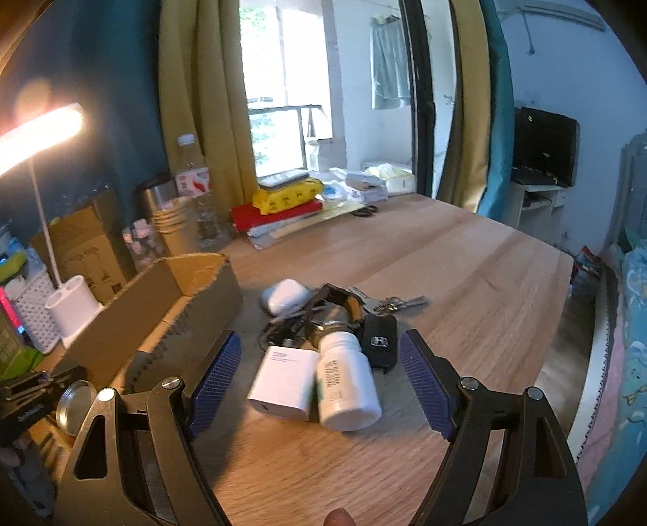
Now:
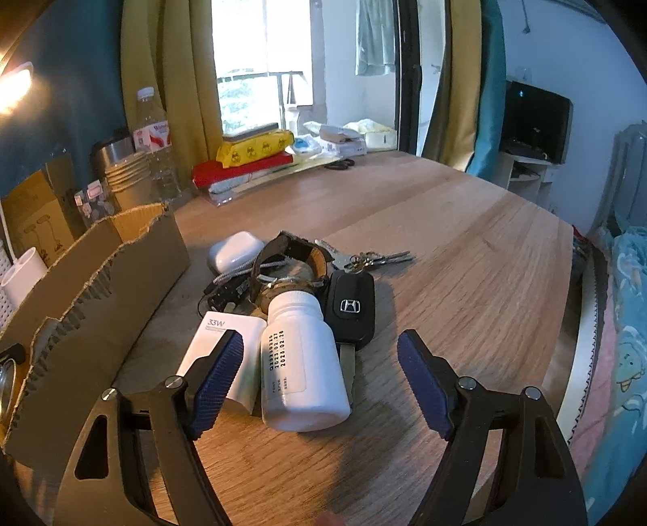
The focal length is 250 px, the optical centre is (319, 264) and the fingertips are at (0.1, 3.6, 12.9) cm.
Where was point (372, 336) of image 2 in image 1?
[395, 363]
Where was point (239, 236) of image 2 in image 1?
[286, 283]
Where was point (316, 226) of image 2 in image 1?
[349, 274]
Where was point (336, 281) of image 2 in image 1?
[368, 323]
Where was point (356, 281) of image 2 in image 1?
[382, 321]
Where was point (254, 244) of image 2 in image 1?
[300, 291]
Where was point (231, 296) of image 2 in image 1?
[287, 334]
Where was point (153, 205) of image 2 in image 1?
[211, 254]
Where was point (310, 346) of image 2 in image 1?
[354, 370]
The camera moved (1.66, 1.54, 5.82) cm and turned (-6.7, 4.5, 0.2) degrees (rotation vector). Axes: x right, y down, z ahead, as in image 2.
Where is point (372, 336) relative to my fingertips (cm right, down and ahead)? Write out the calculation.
In image 1: (395, 363)
Lens distortion: small
Without the rotation = (395, 363) rotated by (6.7, -4.5, -0.2) degrees = (372, 329)
Disparity in y = 329 - 336 = -7 px, too small to triangulate
Depth ≈ 15.3 cm
Right of the camera ≈ 3.4 cm
Down from the camera ≈ 4.6 cm
From the fingertips = (right, down, depth) - fingertips = (3.4, 4.6, 15.3) - (0.1, 3.6, 12.9) = (3.3, 1.0, 2.4) cm
Between the fingers? no
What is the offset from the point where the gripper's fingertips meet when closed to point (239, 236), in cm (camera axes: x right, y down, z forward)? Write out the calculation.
In image 1: (286, 283)
Lens distortion: too large to triangulate
Depth ≈ 23.8 cm
Right of the camera ≈ -8.0 cm
Down from the camera ≈ -2.8 cm
From the fingertips = (right, down, depth) - fingertips = (-8.0, -2.8, 23.8) - (0.1, 3.6, 12.9) = (-8.1, -6.4, 10.9) cm
Between the fingers? no
